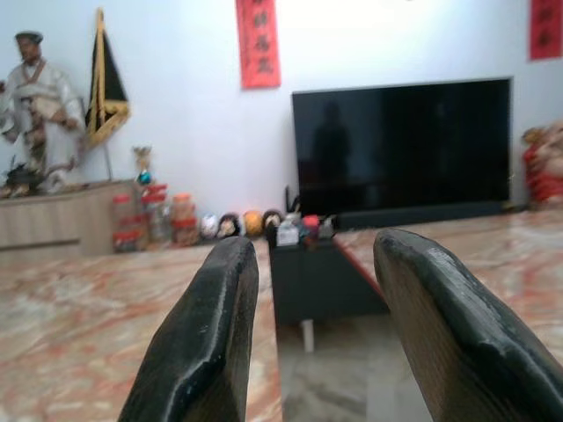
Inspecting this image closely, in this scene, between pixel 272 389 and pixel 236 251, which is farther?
pixel 272 389

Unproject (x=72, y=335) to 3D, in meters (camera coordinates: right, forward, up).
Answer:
(-0.323, 0.544, -0.202)

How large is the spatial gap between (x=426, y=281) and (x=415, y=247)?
0.54 inches

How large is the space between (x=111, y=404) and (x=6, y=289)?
61.0cm

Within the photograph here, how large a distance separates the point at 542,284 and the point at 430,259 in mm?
634

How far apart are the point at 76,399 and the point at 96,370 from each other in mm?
54

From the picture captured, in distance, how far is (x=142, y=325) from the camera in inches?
21.91

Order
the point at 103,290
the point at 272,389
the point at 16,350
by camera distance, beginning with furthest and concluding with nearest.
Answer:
the point at 103,290 → the point at 16,350 → the point at 272,389

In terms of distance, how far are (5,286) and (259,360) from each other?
2.430ft

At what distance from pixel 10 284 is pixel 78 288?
0.219 meters

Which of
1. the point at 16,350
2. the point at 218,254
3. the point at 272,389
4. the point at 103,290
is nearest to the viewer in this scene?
the point at 218,254

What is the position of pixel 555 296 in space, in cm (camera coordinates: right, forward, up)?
(40.7, 52.2, -13.7)

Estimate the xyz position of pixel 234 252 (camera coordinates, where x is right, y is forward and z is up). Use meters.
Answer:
(-0.011, 0.086, -0.012)

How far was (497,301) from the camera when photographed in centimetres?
6.6

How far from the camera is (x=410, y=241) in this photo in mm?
88

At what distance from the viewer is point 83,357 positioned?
1.570 ft

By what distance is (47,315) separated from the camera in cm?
62.7

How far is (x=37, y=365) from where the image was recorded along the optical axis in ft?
1.537

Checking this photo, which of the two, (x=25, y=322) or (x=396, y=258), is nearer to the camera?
(x=396, y=258)

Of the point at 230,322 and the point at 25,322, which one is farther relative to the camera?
the point at 25,322

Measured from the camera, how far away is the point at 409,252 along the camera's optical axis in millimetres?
81

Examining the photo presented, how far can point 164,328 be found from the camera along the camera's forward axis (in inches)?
2.57

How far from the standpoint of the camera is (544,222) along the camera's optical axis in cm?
93.8
